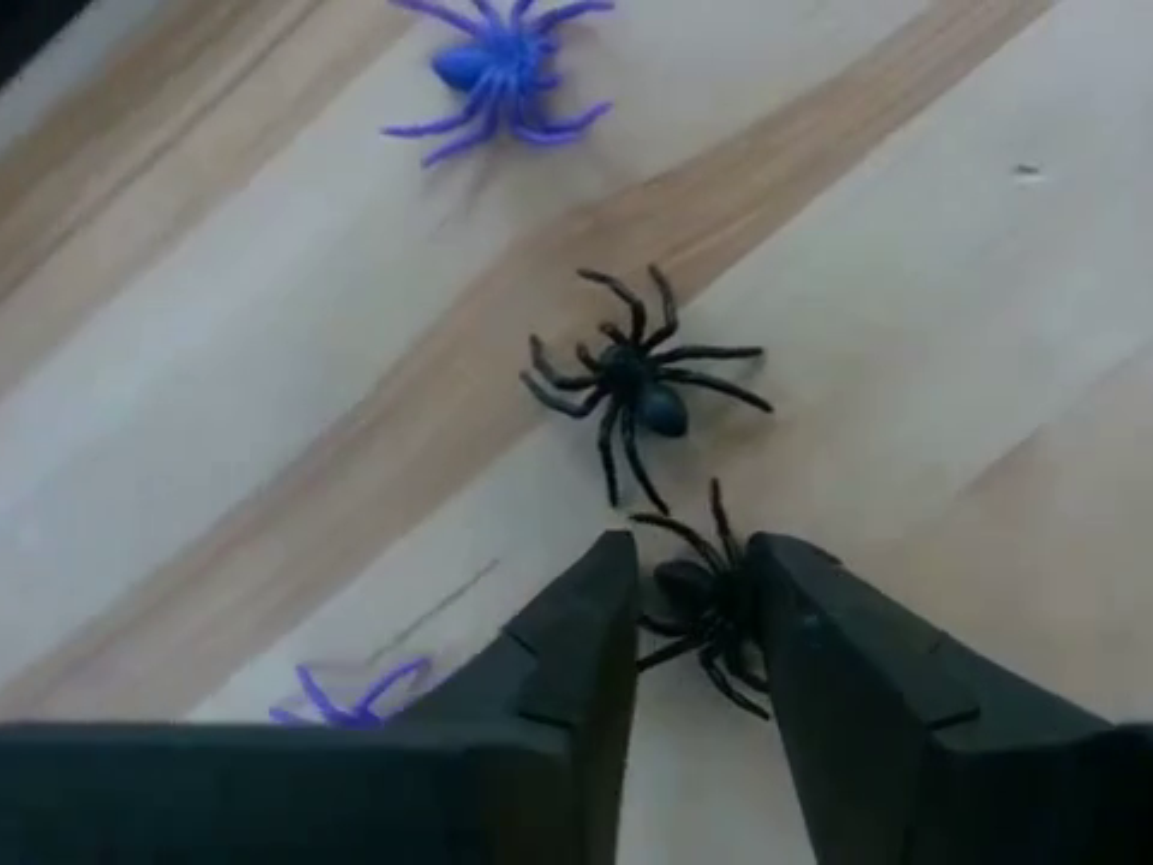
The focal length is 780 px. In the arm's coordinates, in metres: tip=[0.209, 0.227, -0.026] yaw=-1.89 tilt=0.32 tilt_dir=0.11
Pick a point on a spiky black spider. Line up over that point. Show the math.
Spiky black spider: pixel (707, 609)
Going straight down, the gripper lands at: (711, 575)
Error right in the picture ≈ 0.000 m
Error up in the picture ≈ 0.000 m
Picture right, in the arm's axes = (cos(yaw), sin(yaw)) = (cos(-1.89), sin(-1.89)) = (-0.314, -0.949)
Picture up, in the arm's axes = (-sin(yaw), cos(yaw)) = (0.949, -0.314)
Move = error right × picture right + error up × picture up = 0.000 × (-0.314, -0.949) + 0.000 × (0.949, -0.314) = (0.000, 0.000) m
New position = tip + move = (0.209, 0.227) + (0.000, 0.000) = (0.209, 0.227) m
Length of the move = √(0.000² + 0.000²) = 0.000 m
Already lined up (within 0.02 m)? 0.000 < 0.02, so yes
